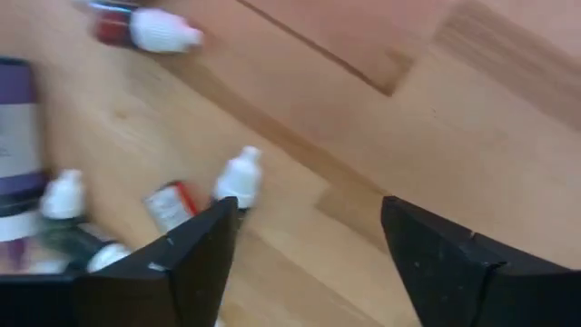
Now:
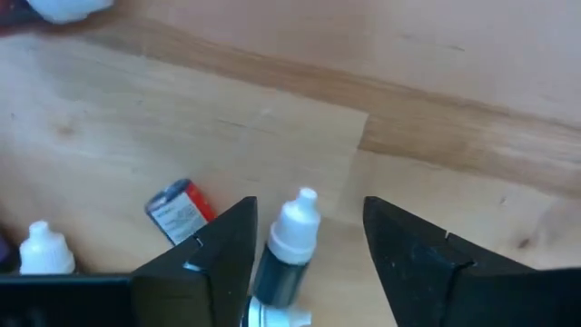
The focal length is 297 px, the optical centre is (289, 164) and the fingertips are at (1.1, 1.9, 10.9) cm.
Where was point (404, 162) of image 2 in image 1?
[344, 229]
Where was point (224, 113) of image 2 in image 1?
[230, 144]
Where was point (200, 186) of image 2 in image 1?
[191, 187]
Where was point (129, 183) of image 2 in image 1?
[145, 168]
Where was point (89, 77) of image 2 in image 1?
[151, 87]
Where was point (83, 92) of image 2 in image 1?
[144, 94]
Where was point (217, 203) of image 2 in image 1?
[201, 200]
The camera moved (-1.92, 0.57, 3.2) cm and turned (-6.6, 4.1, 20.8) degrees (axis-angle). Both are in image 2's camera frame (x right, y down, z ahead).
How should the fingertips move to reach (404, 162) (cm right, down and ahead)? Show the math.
Match in image 1: (344, 229)
Lens distortion: small
With the camera's turn undone = (344, 229) rotated by (6.6, -4.1, -20.8) degrees = (335, 175)
Shift in x = 335 − 404 = -69 px
Pixels from centre = 335 − 289 = 46 px
Depth = (focal length × move right − pixels from centre × move ahead) ÷ shift = (297 × (-1.92) − 46 × 3.2) ÷ (-69) = (-570.24 − 147.2) ÷ (-69) = -717.44 ÷ (-69) = 10.4 cm
Right of the camera = (x − centre x) × depth ÷ focal length = (404 − 289) × 10.4 ÷ 297 = 4.0 cm
Down from the camera = (y − centre y) × depth ÷ focal length = (162 − 164) × 10.4 ÷ 297 = -0.1 cm
Offset = (right, down, depth) − fingertips = (4.0, -0.1, 10.4) − (1.1, 1.9, 10.9) = (2.9, -2.0, -0.5) cm
If I closed now, would that point be between the fingertips? no
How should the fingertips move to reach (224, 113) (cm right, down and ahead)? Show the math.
Match in image 1: (230, 144)
Lens distortion: small
With the camera's turn undone = (230, 144) rotated by (6.6, -4.1, -20.8) degrees = (198, 136)
Shift in x = 198 − 224 = -26 px
Pixels from centre = 198 − 289 = -91 px
Depth = (focal length × move right − pixels from centre × move ahead) ÷ shift = (297 × (-1.92) − (-91) × 3.2) ÷ (-26) = (-570.24 − (-291.2)) ÷ (-26) = -279.04 ÷ (-26) = 10.7 cm
Right of the camera = (x − centre x) × depth ÷ focal length = (224 − 289) × 10.7 ÷ 297 = -2.3 cm
Down from the camera = (y − centre y) × depth ÷ focal length = (113 − 164) × 10.7 ÷ 297 = -1.8 cm
Offset = (right, down, depth) − fingertips = (-2.3, -1.8, 10.7) − (1.1, 1.9, 10.9) = (-3.4, -3.7, -0.2) cm
If I closed now, would that point be between the fingertips? no
